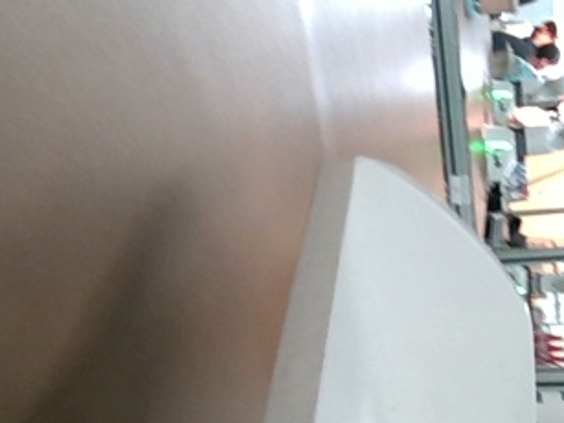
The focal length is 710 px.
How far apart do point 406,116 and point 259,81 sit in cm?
55.6

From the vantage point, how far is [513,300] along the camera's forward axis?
29.9 cm

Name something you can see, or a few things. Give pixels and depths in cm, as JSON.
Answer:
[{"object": "thin white wall", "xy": [302, 350], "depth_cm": 16.3}]

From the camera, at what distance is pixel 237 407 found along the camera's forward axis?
34.4 cm

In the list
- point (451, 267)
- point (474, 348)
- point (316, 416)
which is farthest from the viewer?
point (474, 348)

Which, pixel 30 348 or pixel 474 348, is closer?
pixel 30 348

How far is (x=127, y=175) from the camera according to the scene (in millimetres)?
271

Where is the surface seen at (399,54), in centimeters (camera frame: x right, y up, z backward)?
(15.3, 20.2, -92.9)

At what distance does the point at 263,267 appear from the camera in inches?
15.65

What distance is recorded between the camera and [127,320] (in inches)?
10.26

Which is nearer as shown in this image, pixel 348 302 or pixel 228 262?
pixel 348 302

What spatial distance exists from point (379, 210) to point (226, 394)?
137 mm

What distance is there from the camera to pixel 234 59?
383mm

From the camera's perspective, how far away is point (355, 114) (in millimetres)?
648

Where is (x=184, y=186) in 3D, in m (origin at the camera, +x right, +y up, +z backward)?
(-0.042, 0.010, -0.315)

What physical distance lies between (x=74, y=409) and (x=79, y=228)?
58 millimetres

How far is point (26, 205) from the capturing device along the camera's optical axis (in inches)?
8.47

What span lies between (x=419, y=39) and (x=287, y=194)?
78.5cm
